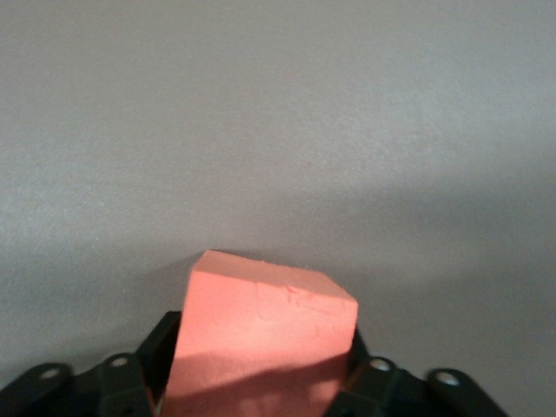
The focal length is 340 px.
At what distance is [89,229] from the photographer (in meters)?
0.156

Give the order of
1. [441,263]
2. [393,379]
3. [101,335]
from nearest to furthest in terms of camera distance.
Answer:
1. [393,379]
2. [101,335]
3. [441,263]

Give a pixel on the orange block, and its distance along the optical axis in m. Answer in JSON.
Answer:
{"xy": [261, 335], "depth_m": 0.116}

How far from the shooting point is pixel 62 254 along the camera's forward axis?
0.509 feet

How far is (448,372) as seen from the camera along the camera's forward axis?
0.349 feet

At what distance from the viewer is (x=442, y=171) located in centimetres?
17.9

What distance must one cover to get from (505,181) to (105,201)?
208 millimetres

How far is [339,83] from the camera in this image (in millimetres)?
171

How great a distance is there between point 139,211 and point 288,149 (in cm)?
7.8

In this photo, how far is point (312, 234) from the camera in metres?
0.170

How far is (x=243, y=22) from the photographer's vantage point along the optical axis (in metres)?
0.164

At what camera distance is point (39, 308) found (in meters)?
0.154

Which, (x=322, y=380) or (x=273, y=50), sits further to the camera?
(x=273, y=50)

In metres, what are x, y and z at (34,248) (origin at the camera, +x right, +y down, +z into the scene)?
(-0.113, 0.016, 0.154)

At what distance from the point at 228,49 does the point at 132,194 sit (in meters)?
0.083

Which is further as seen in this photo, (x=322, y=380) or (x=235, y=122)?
(x=235, y=122)

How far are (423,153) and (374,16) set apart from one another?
7.5cm

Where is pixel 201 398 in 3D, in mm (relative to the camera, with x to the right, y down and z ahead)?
(-27, 62, 112)
